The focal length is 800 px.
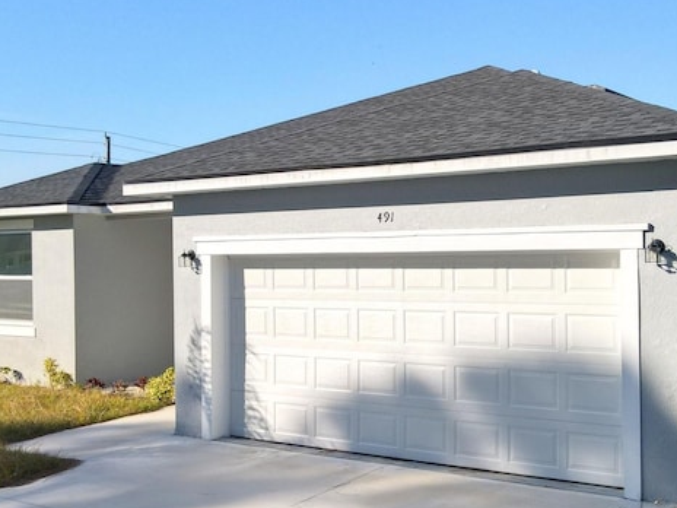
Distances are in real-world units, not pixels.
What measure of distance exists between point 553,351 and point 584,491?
128 cm

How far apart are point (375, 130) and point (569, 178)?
8.70 ft

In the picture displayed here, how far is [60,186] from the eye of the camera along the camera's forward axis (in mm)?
14015

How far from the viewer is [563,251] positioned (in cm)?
756

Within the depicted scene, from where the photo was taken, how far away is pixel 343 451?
8.77 metres

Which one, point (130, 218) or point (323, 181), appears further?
point (130, 218)

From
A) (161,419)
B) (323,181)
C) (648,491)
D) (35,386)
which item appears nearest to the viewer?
(648,491)

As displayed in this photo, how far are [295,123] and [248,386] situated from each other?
375cm

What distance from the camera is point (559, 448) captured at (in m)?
7.54

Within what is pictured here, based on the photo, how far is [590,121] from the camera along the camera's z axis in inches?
292

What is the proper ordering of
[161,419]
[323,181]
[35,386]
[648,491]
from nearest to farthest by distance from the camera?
[648,491]
[323,181]
[161,419]
[35,386]

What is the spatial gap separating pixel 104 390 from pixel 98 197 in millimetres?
3210

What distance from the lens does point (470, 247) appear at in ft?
25.7

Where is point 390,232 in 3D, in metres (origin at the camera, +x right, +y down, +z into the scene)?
(0.54, -0.22, 8.30)

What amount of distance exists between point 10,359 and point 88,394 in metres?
2.70

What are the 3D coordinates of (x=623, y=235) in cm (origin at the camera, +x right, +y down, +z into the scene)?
(249, -16, 710)

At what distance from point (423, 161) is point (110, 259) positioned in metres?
7.42

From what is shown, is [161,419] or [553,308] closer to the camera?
[553,308]

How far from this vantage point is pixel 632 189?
707cm

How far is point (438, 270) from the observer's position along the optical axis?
8.27 m

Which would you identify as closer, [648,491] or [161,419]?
[648,491]

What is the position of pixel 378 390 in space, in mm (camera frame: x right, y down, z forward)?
(429, 1462, 8557)

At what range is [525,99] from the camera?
8969 mm
